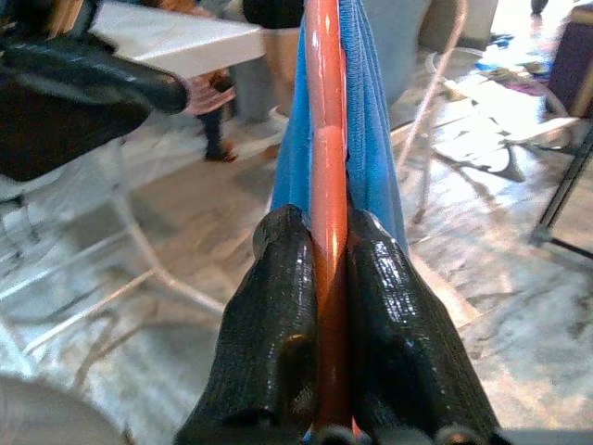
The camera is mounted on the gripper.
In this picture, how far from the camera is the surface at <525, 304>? 1004 mm
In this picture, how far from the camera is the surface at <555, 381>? 846 mm
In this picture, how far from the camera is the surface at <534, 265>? 1108 mm
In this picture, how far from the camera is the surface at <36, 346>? 820 mm
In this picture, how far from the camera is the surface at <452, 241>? 1202 mm
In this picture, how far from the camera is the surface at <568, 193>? 1087 mm
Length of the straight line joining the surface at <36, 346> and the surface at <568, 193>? 1426 mm
